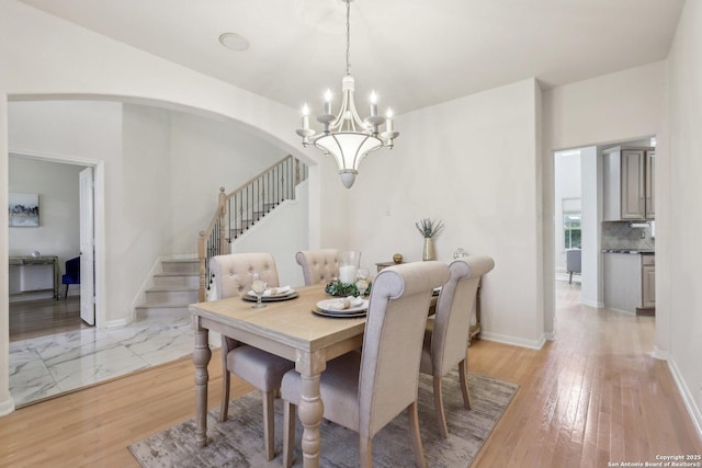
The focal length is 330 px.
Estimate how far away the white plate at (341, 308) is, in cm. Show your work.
Endpoints: (316, 307), (368, 303)
Actual size ≈ 28.2 cm
Size in pixels = √((368 − 316)² + (307 − 303)²) = 52 px
Depth = focal length × actual size / size in pixels = 330 × 28.2 / 52 = 179.0 cm
